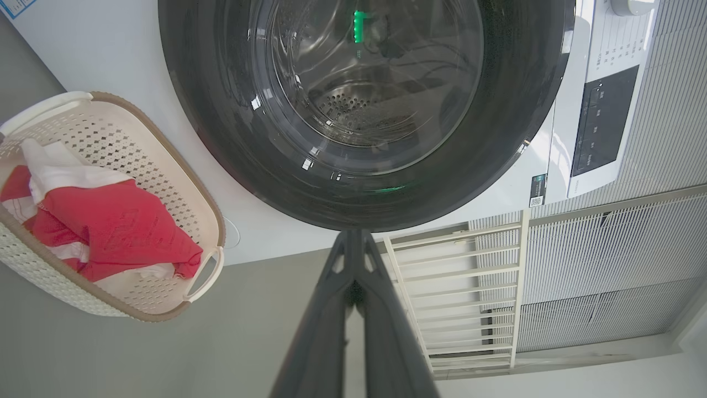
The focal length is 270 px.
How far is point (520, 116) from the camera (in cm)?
35.3
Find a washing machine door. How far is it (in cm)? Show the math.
Location: (221, 138)
Endpoints: (188, 116), (545, 116)
Size in the image = 545 - 188 = 357 px
True size: about 49.0 cm
Distance = focal length * true size / size in the image = 270 * 49.0 / 357 = 37.1 cm
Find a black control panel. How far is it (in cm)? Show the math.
Location: (601, 116)
Endpoints: (589, 171), (612, 74)
Size in the image = sqrt((612 - 589)^2 + (171 - 74)^2) = 100 px
True size: about 15.3 cm
Distance = focal length * true size / size in the image = 270 * 15.3 / 100 = 41.3 cm
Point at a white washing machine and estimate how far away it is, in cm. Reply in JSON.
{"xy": [110, 50], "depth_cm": 36.6}
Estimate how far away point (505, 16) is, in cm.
30.1
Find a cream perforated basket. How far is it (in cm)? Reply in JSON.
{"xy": [149, 165], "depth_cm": 45.2}
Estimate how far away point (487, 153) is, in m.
0.387
